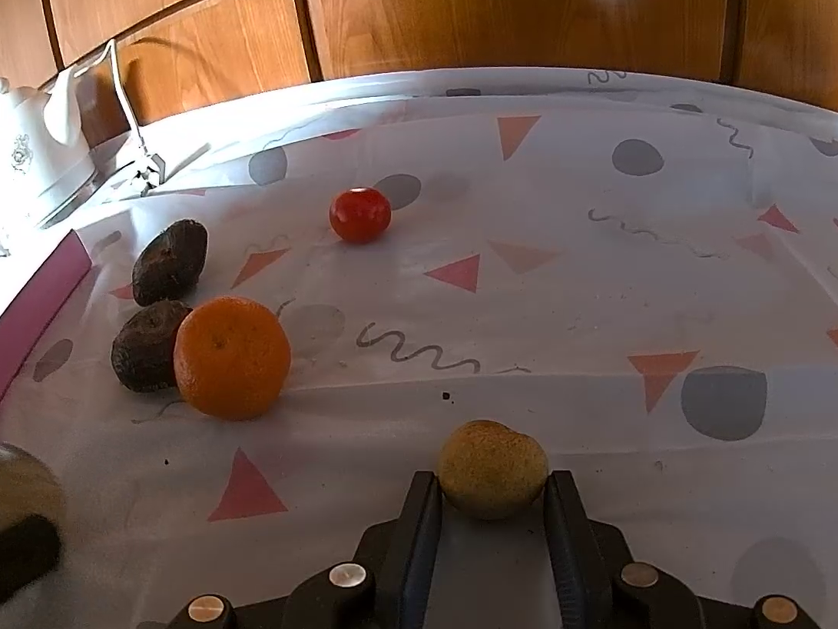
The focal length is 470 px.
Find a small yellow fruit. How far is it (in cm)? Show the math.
Position in the image: (491, 469)
Endpoints: (441, 450), (538, 493)
Size in pixels = sqrt((538 - 441)^2 + (493 - 450)^2) = 106 px
Actual size ≈ 2.7 cm
Distance from the camera = focal length * actual size / size in pixels = 470 * 2.7 / 106 = 12.0 cm
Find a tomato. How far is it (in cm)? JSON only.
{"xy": [362, 209], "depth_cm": 20.9}
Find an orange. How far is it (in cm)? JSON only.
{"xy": [230, 354], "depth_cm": 12.9}
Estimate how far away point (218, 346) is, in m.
0.128
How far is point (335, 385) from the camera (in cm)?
15.6
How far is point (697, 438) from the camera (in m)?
0.131
